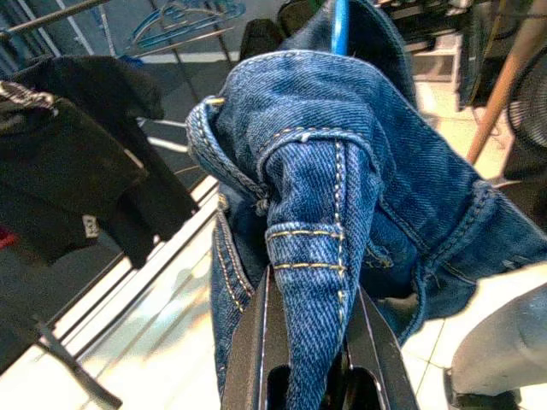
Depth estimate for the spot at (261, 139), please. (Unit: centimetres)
Roughly 8.6 centimetres from the viewpoint.
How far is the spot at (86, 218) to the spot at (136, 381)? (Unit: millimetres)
Best guess: 502 millimetres.
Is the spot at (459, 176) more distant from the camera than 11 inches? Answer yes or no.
no
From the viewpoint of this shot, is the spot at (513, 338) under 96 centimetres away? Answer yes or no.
yes
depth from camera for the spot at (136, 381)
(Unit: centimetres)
97.9 centimetres from the camera.
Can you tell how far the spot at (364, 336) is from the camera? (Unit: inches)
Roughly 2.7 inches from the viewpoint.
